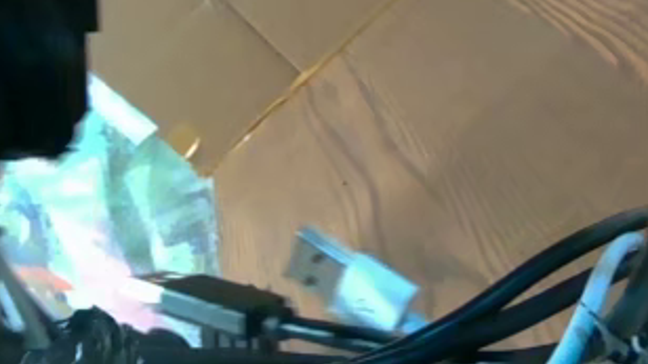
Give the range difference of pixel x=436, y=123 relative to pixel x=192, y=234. -41.2 centimetres
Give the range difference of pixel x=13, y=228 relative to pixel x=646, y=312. 94.7 centimetres
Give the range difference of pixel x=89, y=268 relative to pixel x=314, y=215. 34.9 centimetres
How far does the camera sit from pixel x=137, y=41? 93.1 centimetres
